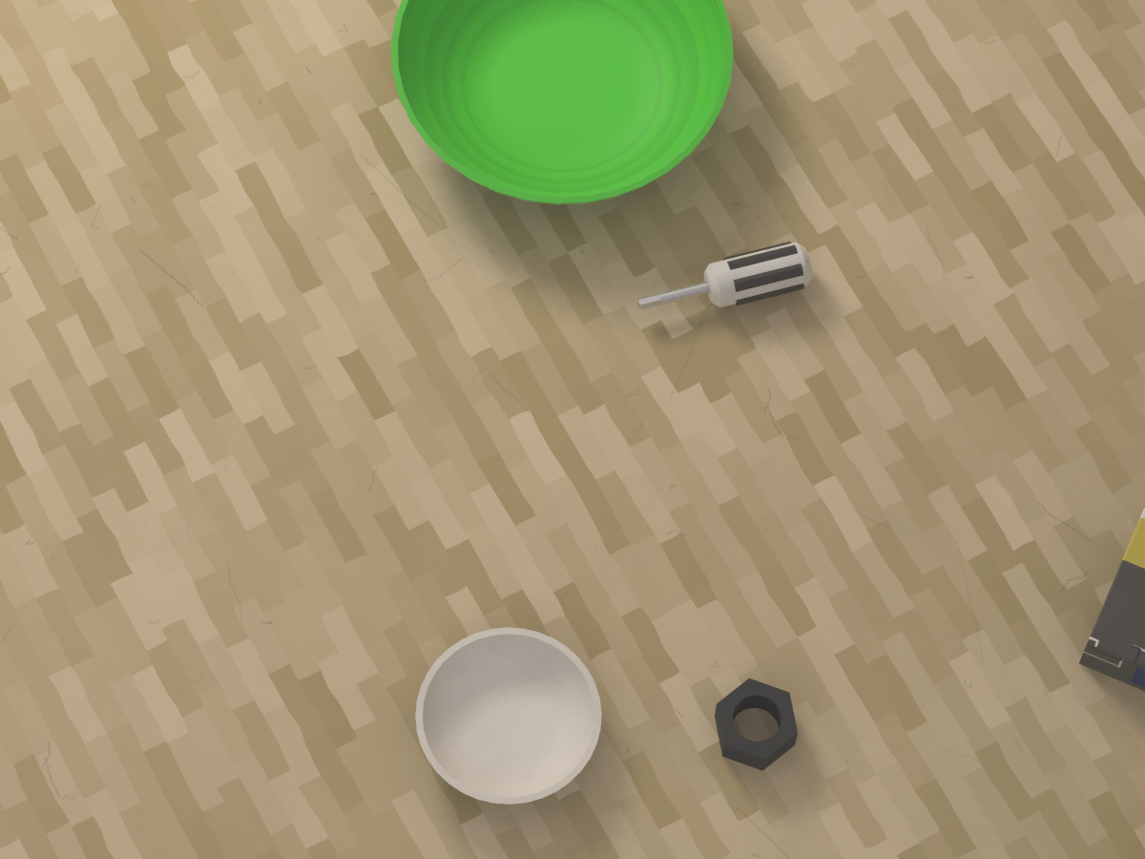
The vector from the bowl at (562, 89) to the nut at (767, 702) has a length of 0.3 m.
